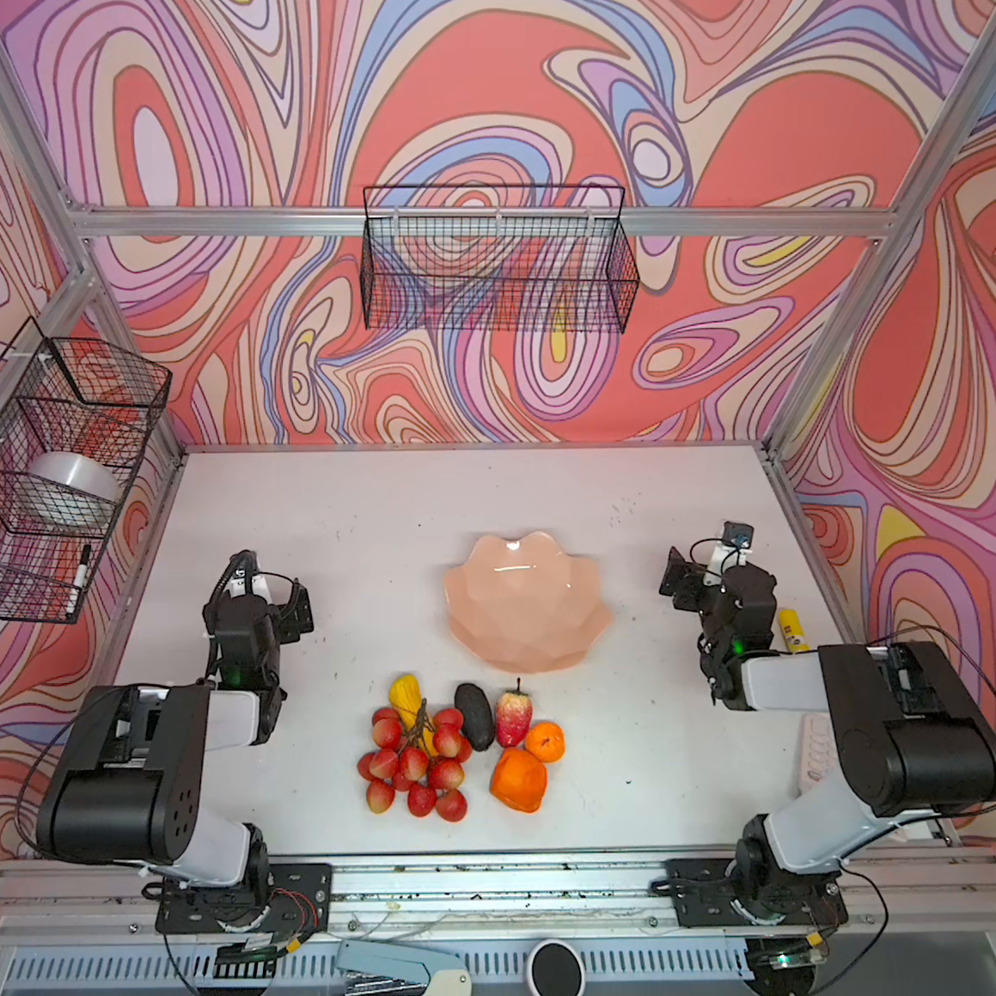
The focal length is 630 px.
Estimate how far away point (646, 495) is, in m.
1.171
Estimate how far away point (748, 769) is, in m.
0.871
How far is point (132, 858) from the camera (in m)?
0.445
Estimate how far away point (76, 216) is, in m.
0.894
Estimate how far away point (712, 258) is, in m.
1.001
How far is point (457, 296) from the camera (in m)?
1.045
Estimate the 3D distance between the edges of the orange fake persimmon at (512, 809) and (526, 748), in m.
0.072
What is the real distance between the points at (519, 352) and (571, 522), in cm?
31.8
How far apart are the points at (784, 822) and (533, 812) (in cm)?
28.5
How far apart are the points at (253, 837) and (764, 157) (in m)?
1.091
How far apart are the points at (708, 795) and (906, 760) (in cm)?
41.1
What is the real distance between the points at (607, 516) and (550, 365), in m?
0.294
